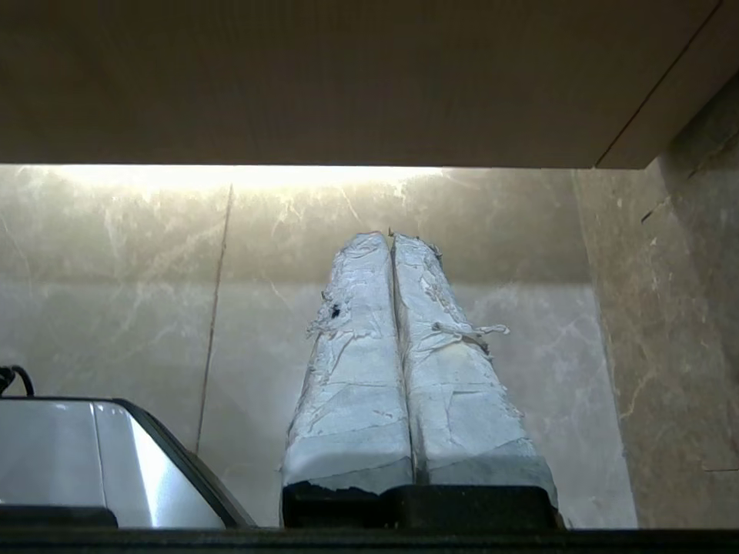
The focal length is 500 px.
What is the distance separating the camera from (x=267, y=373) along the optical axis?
0.683 m

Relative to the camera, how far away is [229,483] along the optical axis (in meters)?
0.632

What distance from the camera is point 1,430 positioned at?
419 mm

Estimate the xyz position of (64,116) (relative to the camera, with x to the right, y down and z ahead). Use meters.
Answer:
(-0.317, -0.167, 0.493)

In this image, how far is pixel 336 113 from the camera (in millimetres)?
502

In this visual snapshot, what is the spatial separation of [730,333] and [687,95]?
0.772ft

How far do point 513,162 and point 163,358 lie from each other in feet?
1.756

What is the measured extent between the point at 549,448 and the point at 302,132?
498 millimetres

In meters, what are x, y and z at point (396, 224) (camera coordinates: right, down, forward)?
(0.043, -0.084, 0.788)

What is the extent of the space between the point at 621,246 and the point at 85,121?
66.6 cm

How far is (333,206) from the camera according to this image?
79.9 centimetres

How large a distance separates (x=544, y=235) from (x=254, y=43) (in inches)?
20.88

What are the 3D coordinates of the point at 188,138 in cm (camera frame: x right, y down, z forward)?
(-19.9, -15.2, 53.0)

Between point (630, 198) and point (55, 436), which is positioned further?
point (630, 198)

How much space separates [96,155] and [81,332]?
28.2 cm

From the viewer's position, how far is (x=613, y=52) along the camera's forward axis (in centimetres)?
44.3

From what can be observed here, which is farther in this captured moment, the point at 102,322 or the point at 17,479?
the point at 102,322

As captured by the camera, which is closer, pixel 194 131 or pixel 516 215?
pixel 194 131

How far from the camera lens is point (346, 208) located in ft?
2.620

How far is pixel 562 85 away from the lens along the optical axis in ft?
1.563

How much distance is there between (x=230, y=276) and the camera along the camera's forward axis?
742 millimetres
